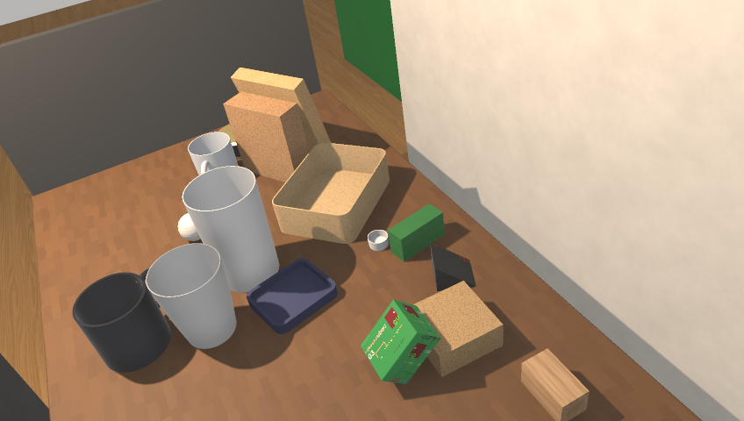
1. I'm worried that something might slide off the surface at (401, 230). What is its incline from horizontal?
Approximately 0°
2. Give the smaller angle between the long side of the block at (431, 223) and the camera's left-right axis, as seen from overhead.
Approximately 38°
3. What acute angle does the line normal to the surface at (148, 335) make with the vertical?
Approximately 90°
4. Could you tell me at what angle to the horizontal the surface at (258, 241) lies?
Approximately 88°
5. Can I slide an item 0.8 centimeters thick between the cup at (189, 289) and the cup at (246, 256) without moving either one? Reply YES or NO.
YES
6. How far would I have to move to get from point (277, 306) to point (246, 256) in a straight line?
Approximately 7.9 centimeters
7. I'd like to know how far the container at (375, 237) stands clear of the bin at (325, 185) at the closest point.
Approximately 2.3 centimeters
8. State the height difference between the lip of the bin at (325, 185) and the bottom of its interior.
Approximately 5.4 centimeters
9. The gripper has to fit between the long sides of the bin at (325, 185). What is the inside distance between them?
Approximately 12.7 centimeters
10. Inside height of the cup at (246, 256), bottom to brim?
Approximately 14.9 centimeters
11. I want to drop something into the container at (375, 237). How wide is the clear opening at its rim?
Approximately 2.8 centimeters
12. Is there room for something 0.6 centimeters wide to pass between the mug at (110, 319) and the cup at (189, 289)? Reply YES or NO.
YES
